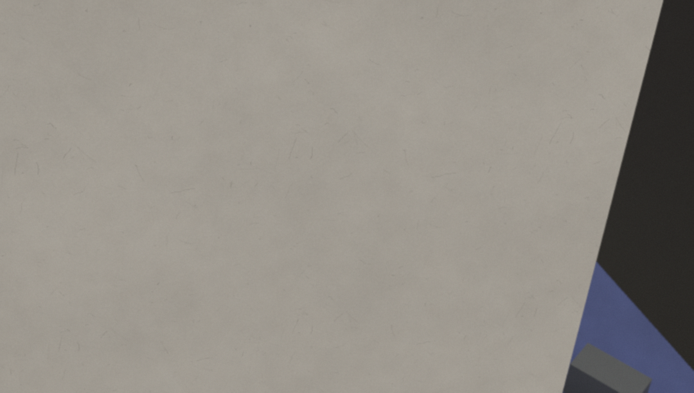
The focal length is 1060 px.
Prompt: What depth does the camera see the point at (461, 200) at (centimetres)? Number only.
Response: 33.4

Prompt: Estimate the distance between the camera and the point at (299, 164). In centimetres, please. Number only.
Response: 31.6

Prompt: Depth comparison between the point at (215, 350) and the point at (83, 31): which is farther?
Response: point at (215, 350)

